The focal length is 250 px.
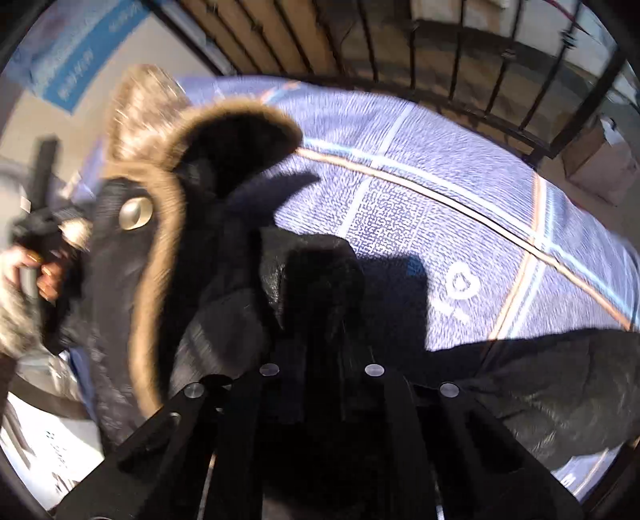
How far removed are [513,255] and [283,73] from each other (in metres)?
0.888

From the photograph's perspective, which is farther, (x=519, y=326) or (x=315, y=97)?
(x=315, y=97)

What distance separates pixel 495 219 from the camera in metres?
0.153

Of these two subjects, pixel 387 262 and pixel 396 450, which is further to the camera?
pixel 387 262

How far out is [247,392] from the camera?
0.223ft

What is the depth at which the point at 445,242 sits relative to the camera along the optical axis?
0.537 feet

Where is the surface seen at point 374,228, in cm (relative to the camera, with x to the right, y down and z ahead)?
(4.3, -2.4, 18.1)

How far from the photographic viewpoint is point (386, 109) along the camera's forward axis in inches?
7.78

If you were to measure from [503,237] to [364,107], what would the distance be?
0.174 metres

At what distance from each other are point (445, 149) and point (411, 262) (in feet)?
0.339

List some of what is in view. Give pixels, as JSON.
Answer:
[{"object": "lilac bedspread", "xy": [460, 208]}, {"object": "round metal snap button", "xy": [136, 214]}, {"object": "black metal railing", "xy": [500, 60]}, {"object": "blue banner", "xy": [80, 52]}, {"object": "dark padded coat", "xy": [224, 320]}]

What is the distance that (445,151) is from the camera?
17.3 centimetres

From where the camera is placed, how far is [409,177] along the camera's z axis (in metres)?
0.177

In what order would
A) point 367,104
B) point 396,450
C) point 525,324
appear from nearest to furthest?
point 396,450 < point 525,324 < point 367,104

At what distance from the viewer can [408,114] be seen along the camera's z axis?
19.0 cm

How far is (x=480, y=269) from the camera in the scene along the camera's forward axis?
0.154 metres

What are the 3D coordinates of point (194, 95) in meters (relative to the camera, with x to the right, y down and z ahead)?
(-0.218, -0.294, 0.326)

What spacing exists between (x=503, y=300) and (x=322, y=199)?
0.542 ft
